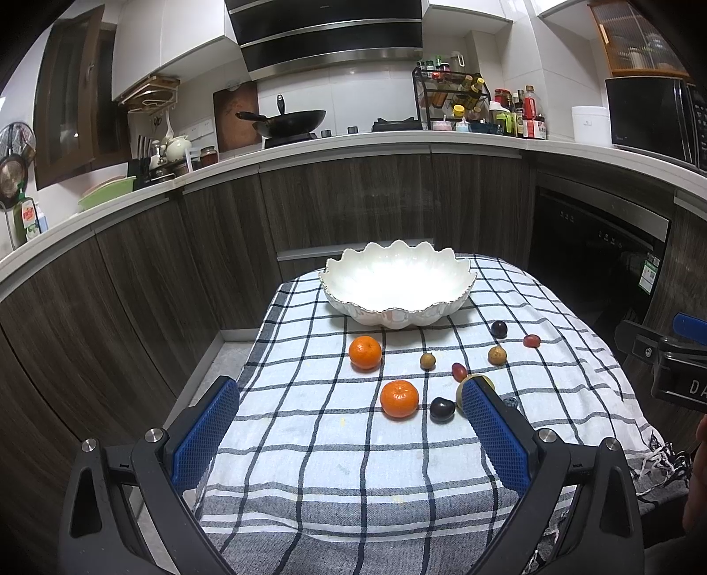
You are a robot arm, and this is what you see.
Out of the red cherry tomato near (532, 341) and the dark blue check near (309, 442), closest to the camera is the dark blue check.
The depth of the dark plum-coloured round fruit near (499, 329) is 37.5 centimeters.
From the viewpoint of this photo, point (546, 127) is 69.8 centimeters away.
